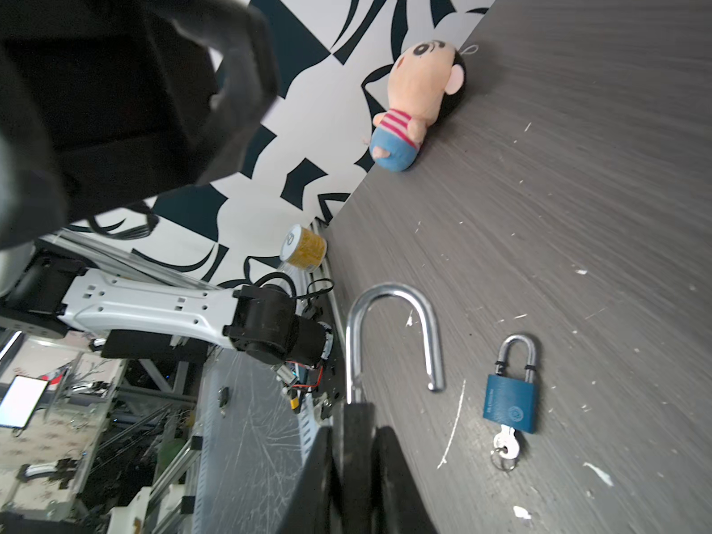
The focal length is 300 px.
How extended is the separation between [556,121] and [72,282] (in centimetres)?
58.1

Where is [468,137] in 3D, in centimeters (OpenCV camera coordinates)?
(15.2, -16.3, 40.7)

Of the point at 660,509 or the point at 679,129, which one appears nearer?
the point at 660,509

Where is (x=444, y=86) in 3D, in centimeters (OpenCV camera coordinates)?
(11.8, -22.6, 40.6)

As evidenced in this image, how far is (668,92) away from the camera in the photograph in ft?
0.81

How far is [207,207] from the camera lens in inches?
24.90

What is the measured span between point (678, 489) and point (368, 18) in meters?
0.64

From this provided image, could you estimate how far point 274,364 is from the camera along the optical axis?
425 mm

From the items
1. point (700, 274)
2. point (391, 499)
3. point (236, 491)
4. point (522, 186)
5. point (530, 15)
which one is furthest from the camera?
point (236, 491)

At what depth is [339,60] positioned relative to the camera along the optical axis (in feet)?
1.76

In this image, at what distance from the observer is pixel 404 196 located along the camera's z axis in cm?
47.0

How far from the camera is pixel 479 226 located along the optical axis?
1.114 feet

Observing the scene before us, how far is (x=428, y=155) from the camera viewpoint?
0.46m

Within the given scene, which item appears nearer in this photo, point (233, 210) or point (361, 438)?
point (361, 438)

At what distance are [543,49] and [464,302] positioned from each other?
0.31 metres

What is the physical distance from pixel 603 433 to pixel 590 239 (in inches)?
5.42

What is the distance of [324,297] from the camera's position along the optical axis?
0.53m

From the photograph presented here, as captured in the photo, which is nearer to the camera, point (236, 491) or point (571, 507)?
point (571, 507)

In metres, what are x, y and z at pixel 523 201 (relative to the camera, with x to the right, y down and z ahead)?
(0.172, -0.063, 0.309)

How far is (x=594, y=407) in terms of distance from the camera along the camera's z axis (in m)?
0.21

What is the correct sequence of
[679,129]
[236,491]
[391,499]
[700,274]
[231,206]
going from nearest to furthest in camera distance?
[391,499]
[700,274]
[679,129]
[236,491]
[231,206]

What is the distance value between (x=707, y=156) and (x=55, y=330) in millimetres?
649

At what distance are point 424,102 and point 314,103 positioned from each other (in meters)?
0.24
